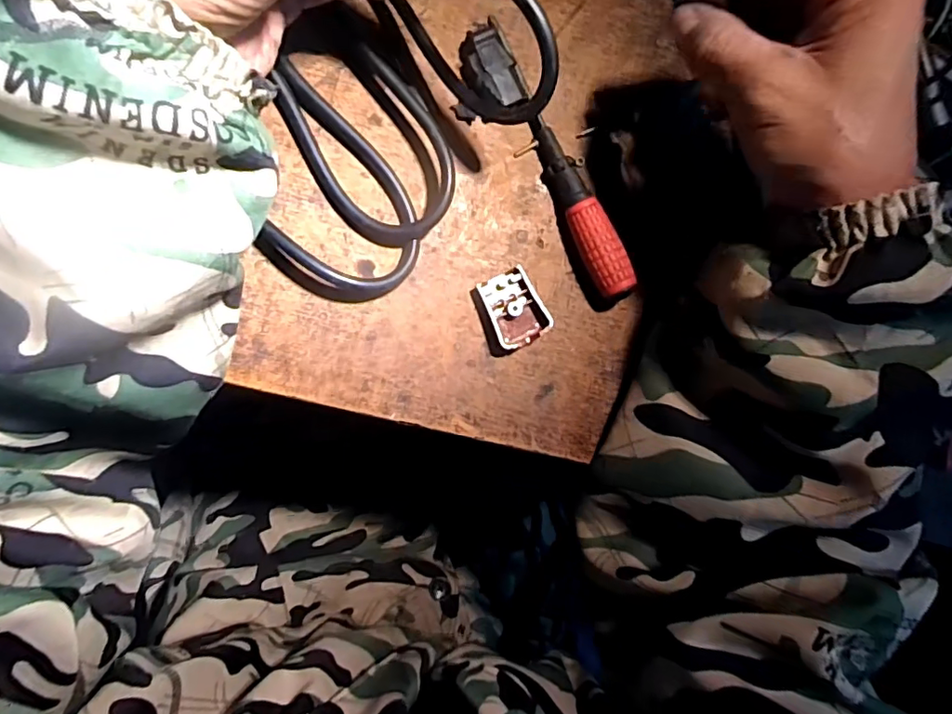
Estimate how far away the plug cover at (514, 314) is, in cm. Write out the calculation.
Opposite edges: (496, 275), (529, 344)
Physical span ~ 4.3 cm
Apparent span = sqrt((529 - 496)**2 + (344 - 275)**2) = 76 px
Focal length ~ 560 px
Distance from the camera = focal length * physical span / apparent span = 560 * 4.3 / 76 = 31.7 cm
